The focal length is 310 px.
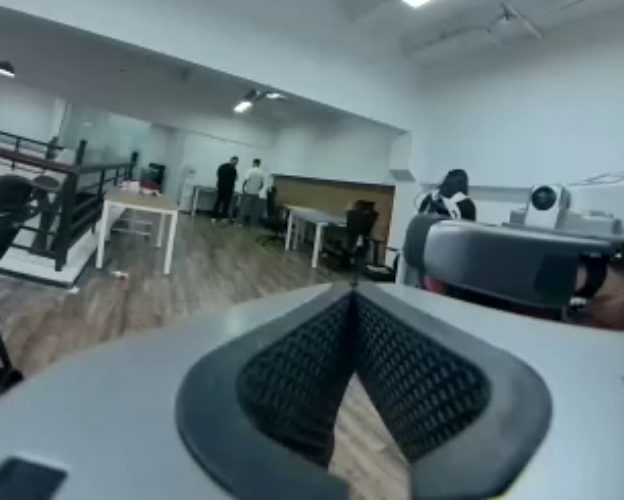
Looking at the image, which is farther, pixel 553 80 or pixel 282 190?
pixel 282 190

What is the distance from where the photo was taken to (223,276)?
3.69m

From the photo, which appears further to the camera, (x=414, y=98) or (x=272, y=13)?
(x=414, y=98)

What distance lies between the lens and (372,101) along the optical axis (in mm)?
3214

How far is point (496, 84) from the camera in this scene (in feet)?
8.32

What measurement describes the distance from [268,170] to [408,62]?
339.2 cm

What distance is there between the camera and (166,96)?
4629mm

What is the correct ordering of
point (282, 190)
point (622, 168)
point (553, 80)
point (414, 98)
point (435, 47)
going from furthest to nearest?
point (282, 190), point (414, 98), point (435, 47), point (553, 80), point (622, 168)

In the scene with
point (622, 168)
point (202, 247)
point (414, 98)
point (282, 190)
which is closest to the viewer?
point (622, 168)

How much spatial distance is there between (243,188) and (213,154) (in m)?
0.90

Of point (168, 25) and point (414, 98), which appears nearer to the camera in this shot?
point (168, 25)

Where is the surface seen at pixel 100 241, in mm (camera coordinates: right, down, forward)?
(-2115, 47, 2932)

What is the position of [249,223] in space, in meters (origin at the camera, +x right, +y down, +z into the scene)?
(-1.245, -0.497, 6.246)

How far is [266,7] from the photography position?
239.4cm

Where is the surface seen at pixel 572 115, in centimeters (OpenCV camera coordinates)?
(231.4, -100.8, 197.2)

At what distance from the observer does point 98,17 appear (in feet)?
6.06

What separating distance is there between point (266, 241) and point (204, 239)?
1.14 metres

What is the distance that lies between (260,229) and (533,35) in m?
5.57

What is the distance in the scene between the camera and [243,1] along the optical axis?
2.29 metres

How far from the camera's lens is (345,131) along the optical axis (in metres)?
4.92

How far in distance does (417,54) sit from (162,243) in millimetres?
4381

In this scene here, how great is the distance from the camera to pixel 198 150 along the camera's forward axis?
217.87 inches

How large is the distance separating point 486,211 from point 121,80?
5770 millimetres
